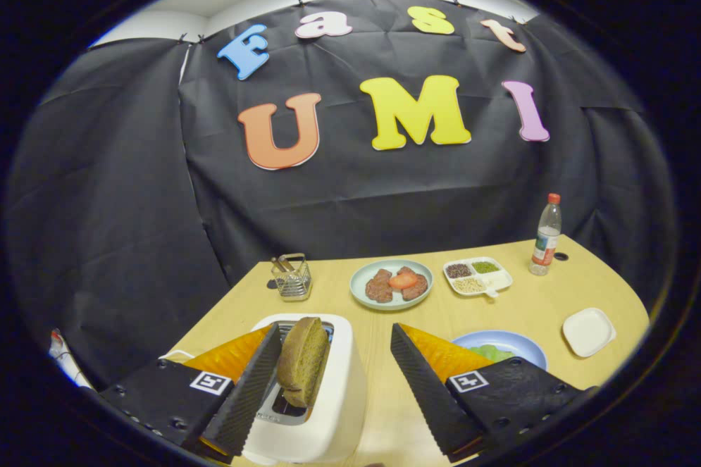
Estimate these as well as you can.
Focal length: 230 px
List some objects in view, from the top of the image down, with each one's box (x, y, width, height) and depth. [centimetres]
yellow letter: [360, 75, 111, 75]; 62.4 cm
orange letter: [237, 93, 84, 77]; 77.6 cm
metal wire basket: [271, 253, 41, 48]; 53.3 cm
white divided plate: [443, 257, 70, 39]; 44.4 cm
white divided plate: [349, 259, 84, 52]; 58.7 cm
cooked meat patty: [366, 268, 27, 35]; 53.6 cm
cooked meat patty: [402, 274, 26, 27]; 49.3 cm
bread slice: [277, 317, 51, 90]; 13.0 cm

